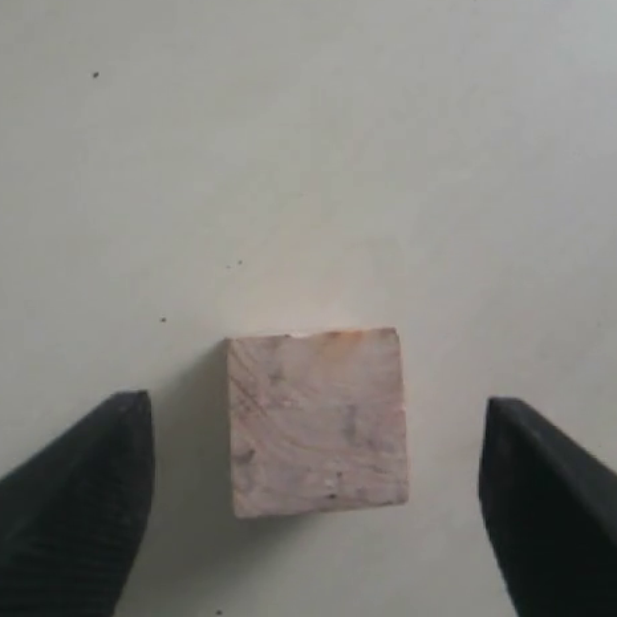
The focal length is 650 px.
The span of the smallest wood cube from edge to edge is four centimetres.
